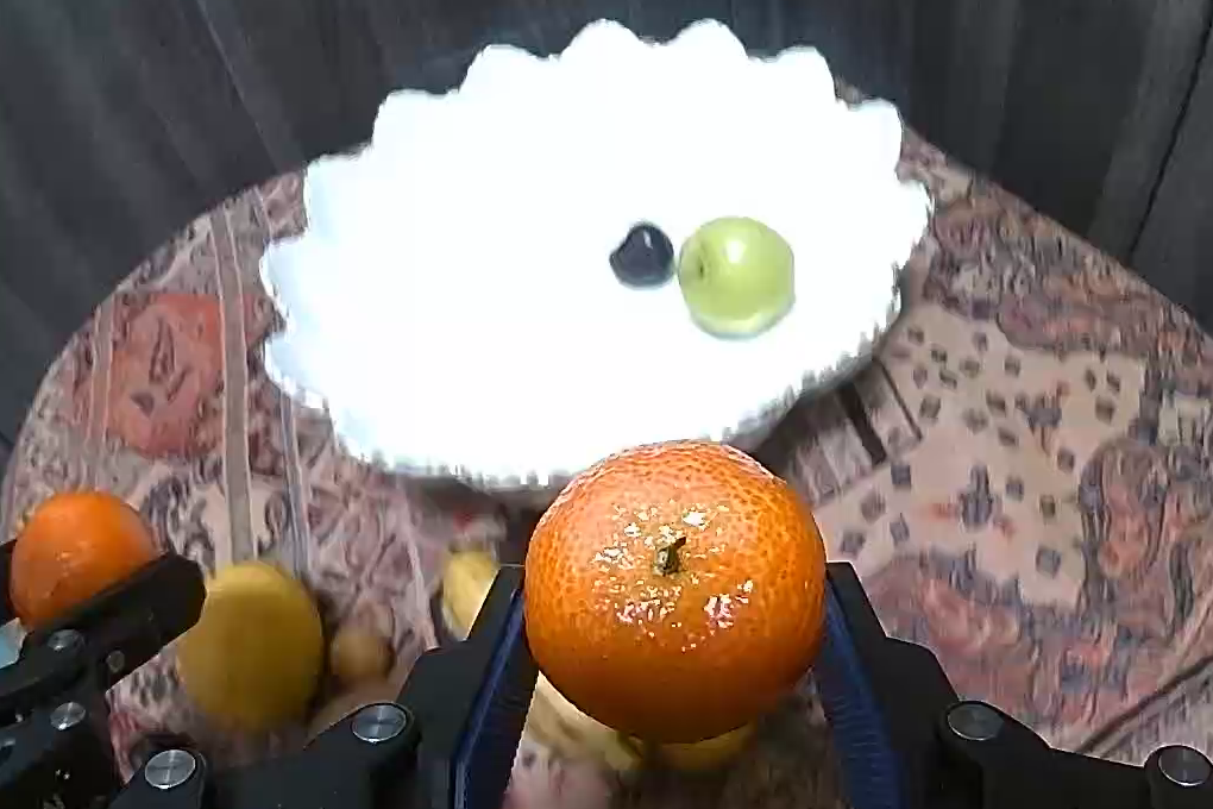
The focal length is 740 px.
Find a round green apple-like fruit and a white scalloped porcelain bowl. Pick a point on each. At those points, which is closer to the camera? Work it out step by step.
Round green apple-like fruit: at (737, 265), depth ≈ 28.4 cm
White scalloped porcelain bowl: at (467, 336), depth ≈ 33.0 cm
Compare the depths: 28.4 < 33.0
Closer: round green apple-like fruit
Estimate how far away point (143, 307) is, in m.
0.39
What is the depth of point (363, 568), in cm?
27.0
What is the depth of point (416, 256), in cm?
35.0
